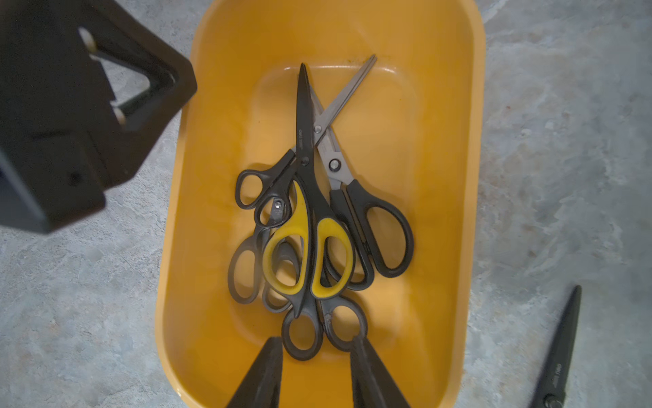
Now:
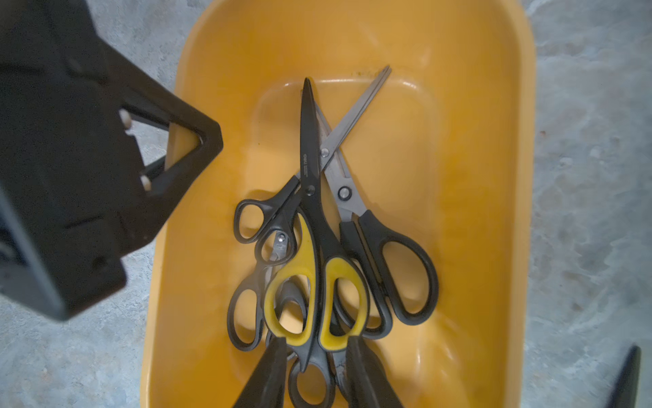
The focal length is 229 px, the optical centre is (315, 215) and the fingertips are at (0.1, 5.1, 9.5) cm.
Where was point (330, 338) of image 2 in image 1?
[320, 288]
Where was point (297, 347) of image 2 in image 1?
[291, 296]
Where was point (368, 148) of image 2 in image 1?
[356, 128]
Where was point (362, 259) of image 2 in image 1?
[349, 222]
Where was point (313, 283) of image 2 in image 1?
[306, 241]
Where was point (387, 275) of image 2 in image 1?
[370, 236]
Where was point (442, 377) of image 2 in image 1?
[415, 323]
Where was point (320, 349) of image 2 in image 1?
[312, 298]
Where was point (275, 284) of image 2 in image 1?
[272, 243]
